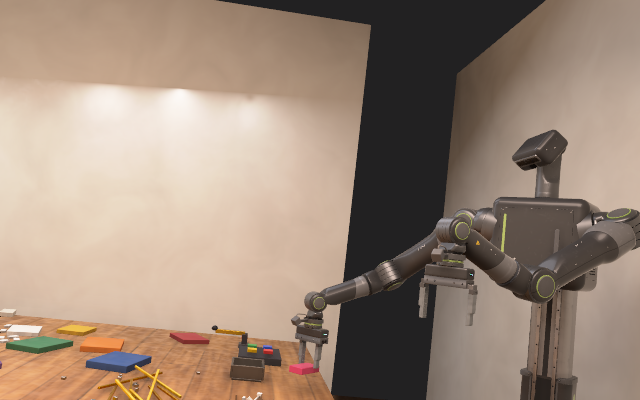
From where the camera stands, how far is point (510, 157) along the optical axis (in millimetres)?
3054

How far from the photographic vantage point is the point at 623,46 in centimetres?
218.0

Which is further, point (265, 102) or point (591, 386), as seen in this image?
point (265, 102)

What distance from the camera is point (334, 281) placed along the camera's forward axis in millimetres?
3280

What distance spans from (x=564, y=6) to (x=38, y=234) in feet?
9.547

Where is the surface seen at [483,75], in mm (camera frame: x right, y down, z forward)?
(1023, -779, 3593)

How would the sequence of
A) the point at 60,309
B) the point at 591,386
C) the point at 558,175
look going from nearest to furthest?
1. the point at 558,175
2. the point at 591,386
3. the point at 60,309

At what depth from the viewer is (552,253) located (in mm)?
1687

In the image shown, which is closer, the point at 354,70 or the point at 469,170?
the point at 354,70

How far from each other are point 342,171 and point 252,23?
1007 mm

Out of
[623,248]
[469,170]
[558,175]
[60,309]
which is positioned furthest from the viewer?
[469,170]

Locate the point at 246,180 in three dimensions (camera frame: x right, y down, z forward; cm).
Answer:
(-41.8, -11.1, 326.4)

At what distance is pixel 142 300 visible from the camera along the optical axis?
123.95 inches

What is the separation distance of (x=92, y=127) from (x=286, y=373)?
5.973ft

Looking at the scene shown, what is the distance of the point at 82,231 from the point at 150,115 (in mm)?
739

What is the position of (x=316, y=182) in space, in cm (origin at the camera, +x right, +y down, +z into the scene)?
(-2.0, -10.1, 331.1)

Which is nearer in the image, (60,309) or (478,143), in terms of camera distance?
(60,309)

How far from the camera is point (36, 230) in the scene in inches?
122.50

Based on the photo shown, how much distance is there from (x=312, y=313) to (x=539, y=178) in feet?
2.826

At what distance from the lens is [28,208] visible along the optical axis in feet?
10.220

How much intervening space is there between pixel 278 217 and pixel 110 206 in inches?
36.49

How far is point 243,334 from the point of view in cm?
270.4

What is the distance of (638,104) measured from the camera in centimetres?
204.9
